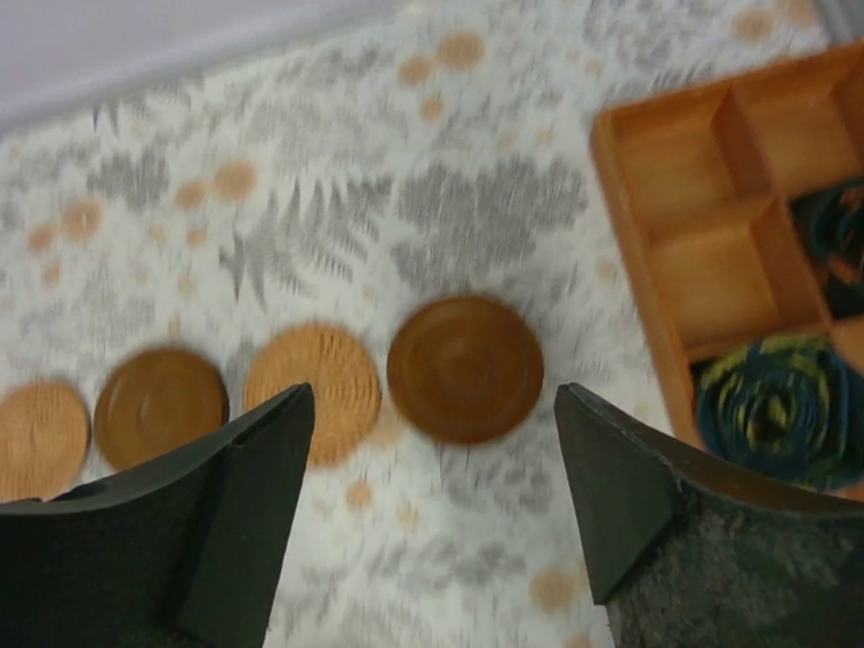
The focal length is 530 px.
How far does the arm still need to advance before the fingertips are even with the dark coaster at (466, 358) (cm)?
14.1 centimeters
What left-right shift would put the TCP in line with the dark coaster at (466, 358) (cm)?
Right by 2.1 centimeters
